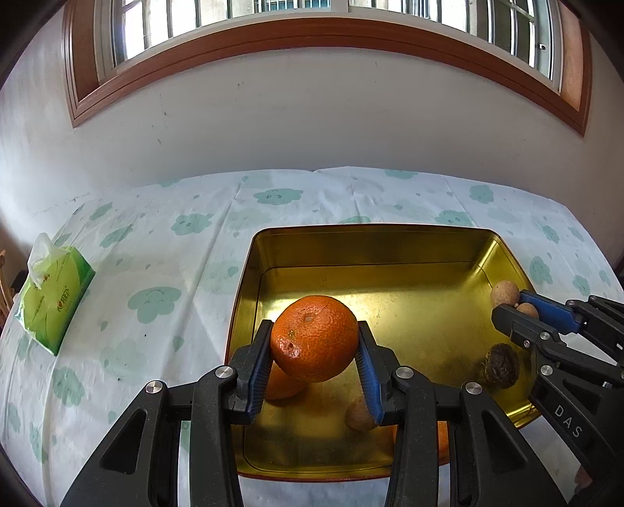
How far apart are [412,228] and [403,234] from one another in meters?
0.010

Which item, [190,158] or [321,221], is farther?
[190,158]

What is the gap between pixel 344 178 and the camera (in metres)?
0.344

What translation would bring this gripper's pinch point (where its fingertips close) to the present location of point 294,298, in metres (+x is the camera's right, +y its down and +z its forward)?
(-0.017, -0.005, 0.074)

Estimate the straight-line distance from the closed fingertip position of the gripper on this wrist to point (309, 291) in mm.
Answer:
80

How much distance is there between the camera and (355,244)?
20.8cm

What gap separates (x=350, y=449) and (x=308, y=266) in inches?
6.36

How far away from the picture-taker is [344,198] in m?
0.309

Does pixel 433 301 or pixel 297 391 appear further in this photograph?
pixel 433 301

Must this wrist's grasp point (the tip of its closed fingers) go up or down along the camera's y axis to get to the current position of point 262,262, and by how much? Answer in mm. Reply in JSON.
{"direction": "up", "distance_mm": 36}

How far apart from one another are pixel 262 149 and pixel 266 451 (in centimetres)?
51.6

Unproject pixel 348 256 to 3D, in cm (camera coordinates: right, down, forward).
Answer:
(3.2, -0.7, 21.8)

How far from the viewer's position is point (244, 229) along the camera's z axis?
274mm

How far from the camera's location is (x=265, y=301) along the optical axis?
0.203m

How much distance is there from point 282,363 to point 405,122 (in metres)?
0.504

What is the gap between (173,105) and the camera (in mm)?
380

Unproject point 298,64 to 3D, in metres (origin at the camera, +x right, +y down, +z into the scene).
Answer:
(-0.029, -0.379, 0.339)

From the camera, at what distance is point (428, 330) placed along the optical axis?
0.179 m

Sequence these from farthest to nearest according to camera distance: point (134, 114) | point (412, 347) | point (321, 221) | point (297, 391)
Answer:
point (134, 114) → point (321, 221) → point (412, 347) → point (297, 391)

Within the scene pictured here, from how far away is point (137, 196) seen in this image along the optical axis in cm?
35.8

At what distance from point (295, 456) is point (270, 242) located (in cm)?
16.6

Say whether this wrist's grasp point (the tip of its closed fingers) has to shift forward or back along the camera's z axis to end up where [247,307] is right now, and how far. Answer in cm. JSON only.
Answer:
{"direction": "forward", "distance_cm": 3.8}

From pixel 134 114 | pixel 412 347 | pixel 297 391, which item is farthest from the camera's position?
pixel 134 114

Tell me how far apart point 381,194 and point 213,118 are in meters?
0.389

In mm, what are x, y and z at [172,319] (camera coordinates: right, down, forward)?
(-130, 51, 189)

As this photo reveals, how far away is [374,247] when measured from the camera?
0.693ft
